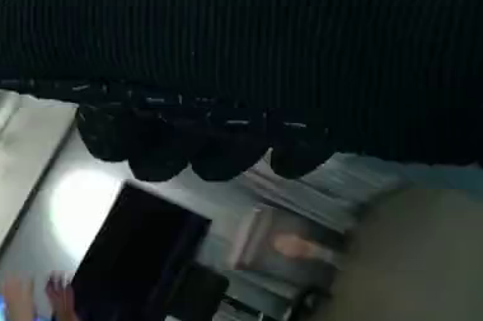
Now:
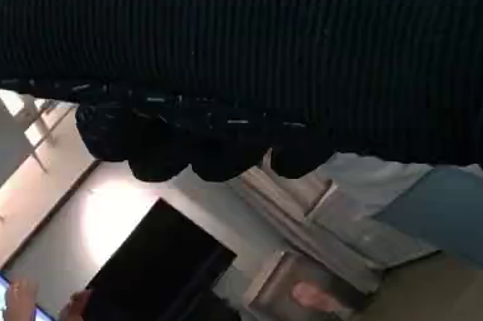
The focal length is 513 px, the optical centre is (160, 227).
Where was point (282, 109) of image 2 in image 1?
on the gripper
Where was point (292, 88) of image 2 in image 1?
on the gripper
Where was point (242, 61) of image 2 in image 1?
on the gripper
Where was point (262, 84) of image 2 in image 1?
on the gripper
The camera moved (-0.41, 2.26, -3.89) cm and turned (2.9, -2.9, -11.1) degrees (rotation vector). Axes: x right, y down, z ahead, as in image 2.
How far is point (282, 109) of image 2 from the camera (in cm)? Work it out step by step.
Same point in image 1: it moves with the camera, so can't triangulate
Depth by eye ≈ 6.7 cm
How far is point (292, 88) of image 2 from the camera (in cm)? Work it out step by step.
Same point in image 1: it moves with the camera, so can't triangulate
Depth by eye ≈ 6.5 cm
